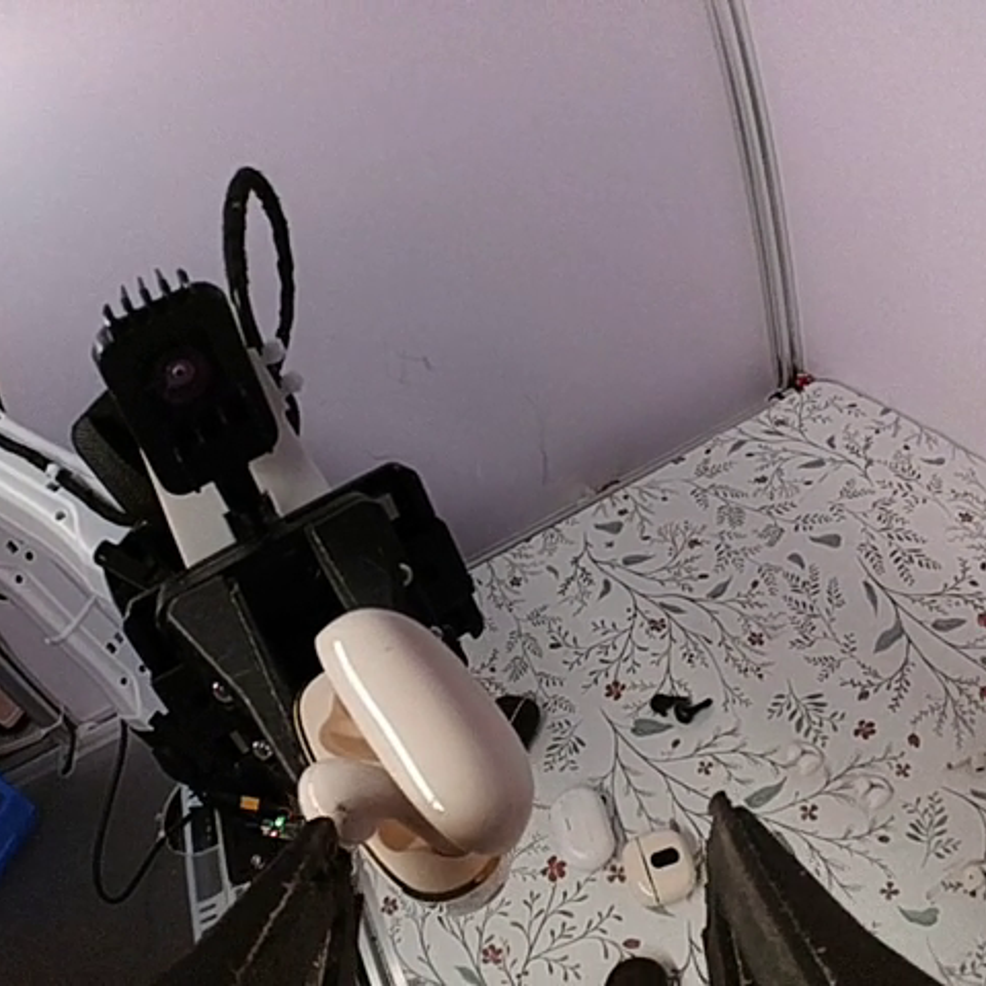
Would the test x > width / 2 evaluate to true for the cream earbud at (335, 789)?
no

To look directly at the small cream case at (660, 865), should a person facing the camera head-on turn right or left?
left

